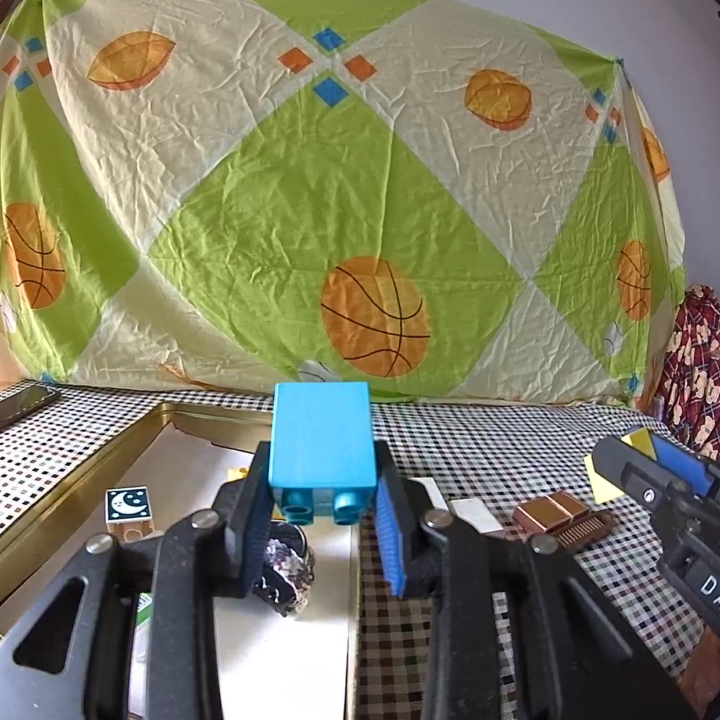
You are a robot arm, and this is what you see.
grip width for the blue toy brick near (x=323, y=466)	3.0 centimetres
the blue toy brick near (x=323, y=466) tip-to-tip length	4.3 centimetres
farther from camera (the blue toy brick near (x=323, y=466) vs the dark phone)	The dark phone
